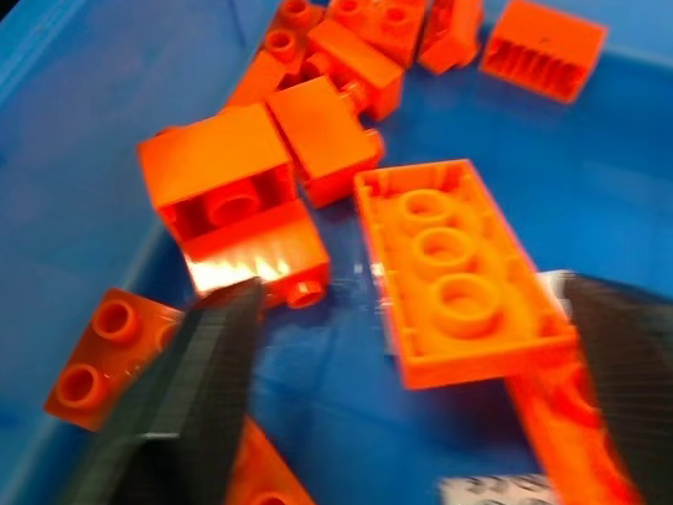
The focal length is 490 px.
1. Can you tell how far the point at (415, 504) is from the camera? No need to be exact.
11 cm
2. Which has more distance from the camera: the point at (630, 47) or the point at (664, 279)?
The point at (630, 47)
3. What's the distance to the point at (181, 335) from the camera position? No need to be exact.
8 cm
